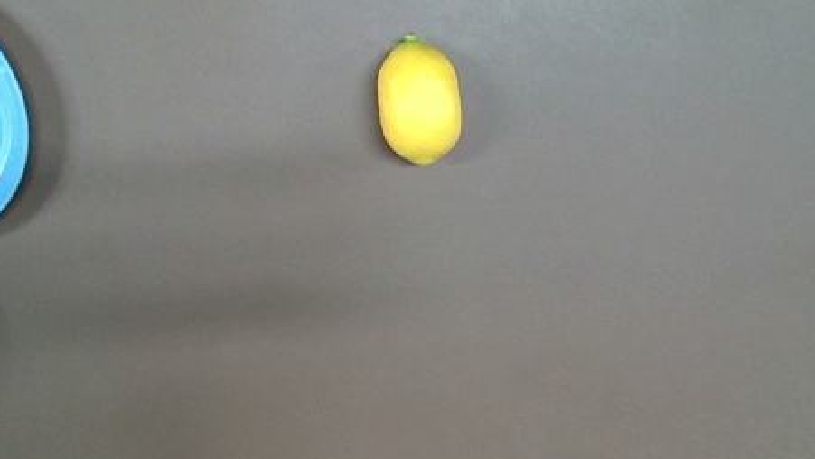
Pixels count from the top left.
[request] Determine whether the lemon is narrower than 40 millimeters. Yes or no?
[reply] No.
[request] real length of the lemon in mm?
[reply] 87 millimeters.
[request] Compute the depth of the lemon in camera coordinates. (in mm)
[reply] 484 millimeters.
